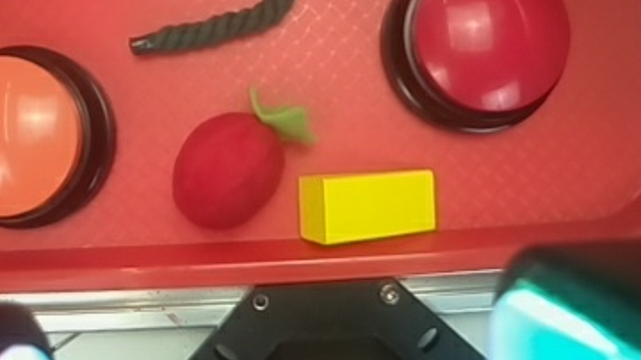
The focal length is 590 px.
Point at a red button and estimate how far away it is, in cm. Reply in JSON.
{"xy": [486, 31], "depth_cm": 25.5}
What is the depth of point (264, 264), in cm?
26.6
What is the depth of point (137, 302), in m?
0.278
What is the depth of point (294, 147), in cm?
28.6
